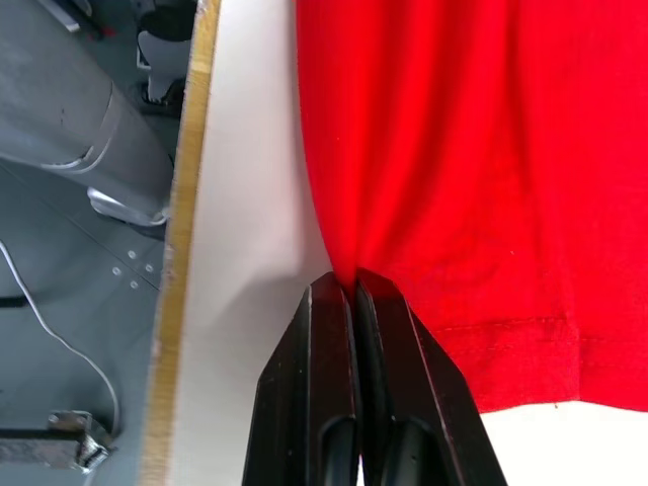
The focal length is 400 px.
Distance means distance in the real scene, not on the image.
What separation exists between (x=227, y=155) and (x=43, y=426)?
890mm

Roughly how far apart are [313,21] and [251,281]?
72 mm

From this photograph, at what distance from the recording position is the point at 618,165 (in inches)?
4.74

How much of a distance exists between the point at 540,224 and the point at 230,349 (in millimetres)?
91

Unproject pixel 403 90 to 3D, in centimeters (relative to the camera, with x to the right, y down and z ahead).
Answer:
(2.2, -4.1, 10.7)

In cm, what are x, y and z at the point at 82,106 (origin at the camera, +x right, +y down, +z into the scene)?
(-16.9, -9.4, 27.5)

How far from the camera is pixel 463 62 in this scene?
4.41 inches

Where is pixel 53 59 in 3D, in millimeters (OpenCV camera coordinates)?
(-168, -113, 243)

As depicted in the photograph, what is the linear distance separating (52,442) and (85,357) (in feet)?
0.482

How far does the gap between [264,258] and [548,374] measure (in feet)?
0.264

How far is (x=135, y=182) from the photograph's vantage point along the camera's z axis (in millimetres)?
392

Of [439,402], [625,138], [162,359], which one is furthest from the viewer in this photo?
[625,138]

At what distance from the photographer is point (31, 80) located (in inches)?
9.22

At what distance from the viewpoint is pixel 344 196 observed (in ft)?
0.330

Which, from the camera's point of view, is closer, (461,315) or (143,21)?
(461,315)

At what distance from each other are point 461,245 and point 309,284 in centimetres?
4.2

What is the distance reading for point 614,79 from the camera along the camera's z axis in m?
0.125

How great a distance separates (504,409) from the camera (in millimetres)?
102

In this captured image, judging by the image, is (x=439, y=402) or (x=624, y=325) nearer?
(x=439, y=402)

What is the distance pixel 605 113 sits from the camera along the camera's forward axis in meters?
0.123

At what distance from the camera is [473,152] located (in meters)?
0.110

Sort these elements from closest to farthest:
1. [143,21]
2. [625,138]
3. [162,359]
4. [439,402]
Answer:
[439,402]
[162,359]
[625,138]
[143,21]

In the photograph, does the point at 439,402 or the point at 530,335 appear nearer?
the point at 439,402
